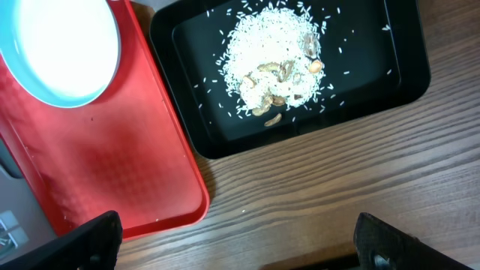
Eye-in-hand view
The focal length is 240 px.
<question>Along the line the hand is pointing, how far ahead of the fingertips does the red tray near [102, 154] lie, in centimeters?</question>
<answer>25.7 cm</answer>
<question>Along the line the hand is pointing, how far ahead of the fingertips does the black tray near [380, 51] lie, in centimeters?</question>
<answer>22.2 cm</answer>
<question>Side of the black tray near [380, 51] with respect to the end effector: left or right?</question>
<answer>right</answer>
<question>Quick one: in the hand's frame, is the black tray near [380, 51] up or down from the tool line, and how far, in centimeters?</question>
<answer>up: 4.3 cm</answer>
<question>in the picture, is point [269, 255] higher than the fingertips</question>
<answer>no</answer>
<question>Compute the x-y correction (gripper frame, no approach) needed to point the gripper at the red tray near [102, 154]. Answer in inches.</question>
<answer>left: 8.4 in; down: 4.5 in</answer>
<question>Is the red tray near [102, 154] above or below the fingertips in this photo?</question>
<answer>above</answer>
